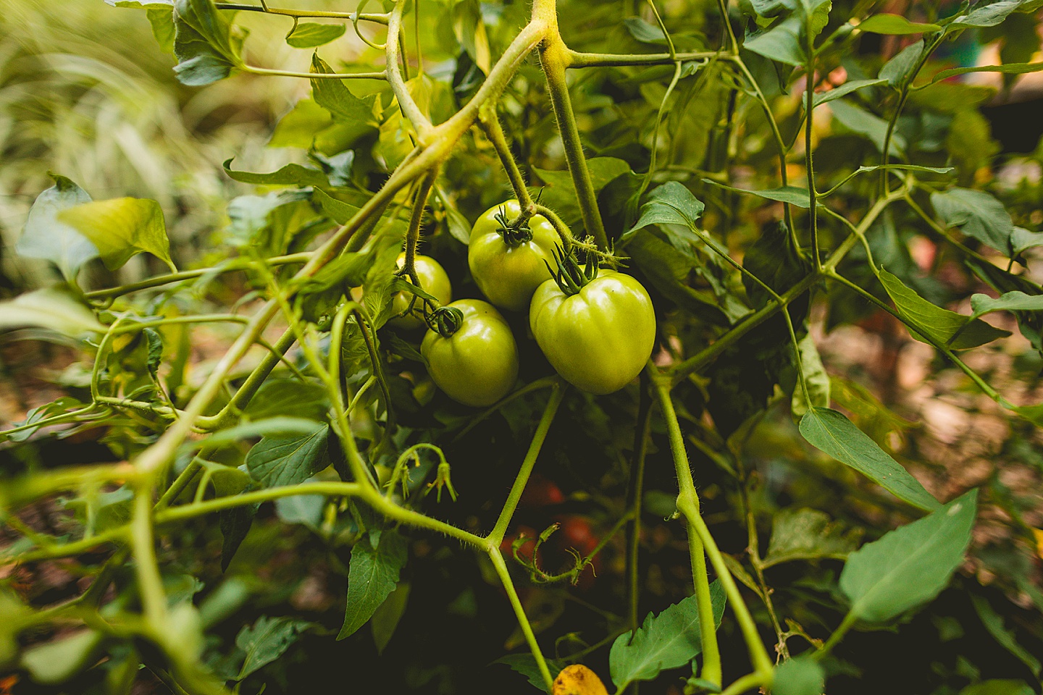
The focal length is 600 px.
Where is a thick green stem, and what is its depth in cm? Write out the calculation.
Position in the image: (694, 535)
Edge pixels: (650, 365), (718, 685)
Apparent span = sqrt((718 - 650)**2 + (685 - 365)**2) = 327 px
Physical span ~ 14.8 cm
Distance = focal length * physical span / apparent span = 600 * 14.8 / 327 = 27.2 cm
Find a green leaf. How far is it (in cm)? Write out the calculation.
Position in the image: (862, 455)
Edge pixels: (805, 415), (936, 507)
Apparent span = sqrt((936 - 805)**2 + (507 - 415)**2) = 160 px
Physical span ~ 7.6 cm
Distance = focal length * physical span / apparent span = 600 * 7.6 / 160 = 28.5 cm
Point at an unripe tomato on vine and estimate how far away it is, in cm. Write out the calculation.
Position in the image: (592, 325)
Edge pixels: (556, 251), (628, 382)
Apparent span = sqrt((628 - 556)**2 + (382 - 251)**2) = 149 px
Physical span ~ 7.4 cm
Distance = focal length * physical span / apparent span = 600 * 7.4 / 149 = 29.8 cm
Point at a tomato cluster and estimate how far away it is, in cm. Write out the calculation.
Position in the image: (553, 300)
Edge pixels: (395, 300), (655, 323)
Apparent span = sqrt((655 - 395)**2 + (323 - 300)**2) = 261 px
Physical span ~ 13.9 cm
Distance = focal length * physical span / apparent span = 600 * 13.9 / 261 = 32.0 cm
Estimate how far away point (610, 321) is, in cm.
29.0
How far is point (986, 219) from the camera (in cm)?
39.4
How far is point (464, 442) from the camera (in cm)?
39.7
